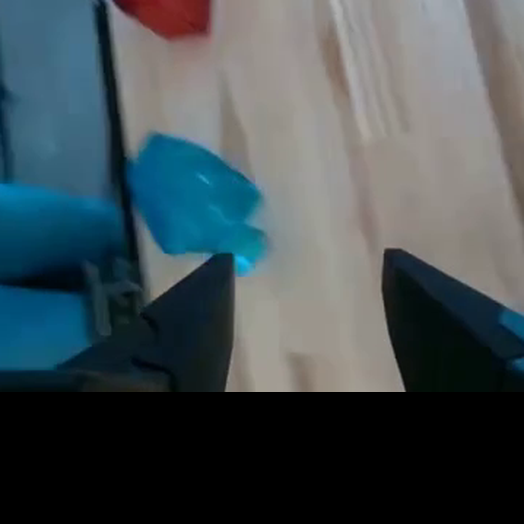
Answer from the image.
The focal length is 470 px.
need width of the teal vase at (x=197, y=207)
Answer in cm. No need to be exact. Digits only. 10
